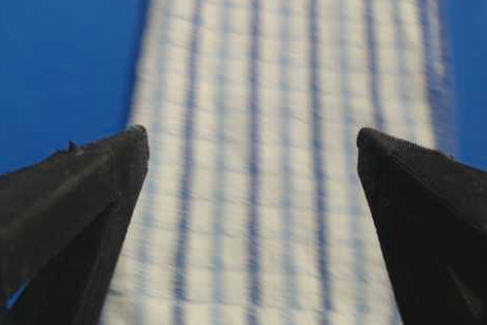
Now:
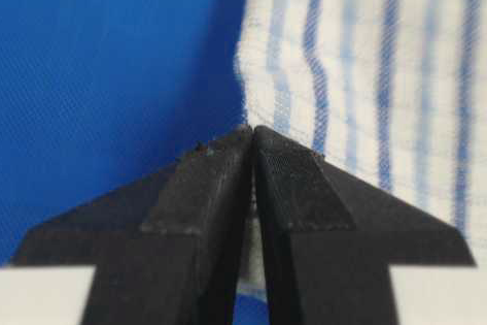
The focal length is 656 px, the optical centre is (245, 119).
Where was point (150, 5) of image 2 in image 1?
[61, 108]
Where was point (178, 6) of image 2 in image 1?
[83, 108]
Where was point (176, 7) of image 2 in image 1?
[82, 109]
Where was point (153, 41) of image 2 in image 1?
[63, 134]
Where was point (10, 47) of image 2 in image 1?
out of view
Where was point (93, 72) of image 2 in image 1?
[14, 160]
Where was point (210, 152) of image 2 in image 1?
on the gripper
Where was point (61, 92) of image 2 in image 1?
out of view
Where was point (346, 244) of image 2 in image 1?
on the gripper
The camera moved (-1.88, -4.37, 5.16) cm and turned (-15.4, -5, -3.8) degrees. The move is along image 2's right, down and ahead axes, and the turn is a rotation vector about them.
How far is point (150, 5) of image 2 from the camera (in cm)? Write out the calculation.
In image 1: (61, 108)
Lens distortion: small
With the camera's turn undone = (61, 108) rotated by (15.4, 5, 3.8) degrees = (122, -82)
Parallax in y = -82 − 5 = -87 px
Pixels from centre = -82 − 119 = -201 px
Depth = (focal length × move down − pixels from centre × move ahead) / parallax = (656 × (-4.37) − (-201) × 5.16) / (-87) = (-2866.72 − (-1037.16)) / (-87) = -1829.56 / (-87) = 21.0 cm
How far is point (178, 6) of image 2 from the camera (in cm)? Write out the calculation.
In image 1: (83, 108)
Lens distortion: small
With the camera's turn undone = (83, 108) rotated by (15.4, 5, 3.8) degrees = (144, -81)
Parallax in y = -81 − 6 = -87 px
Pixels from centre = -81 − 119 = -200 px
Depth = (focal length × move down − pixels from centre × move ahead) / parallax = (656 × (-4.37) − (-200) × 5.16) / (-87) = (-2866.72 − (-1032)) / (-87) = -1834.72 / (-87) = 21.1 cm
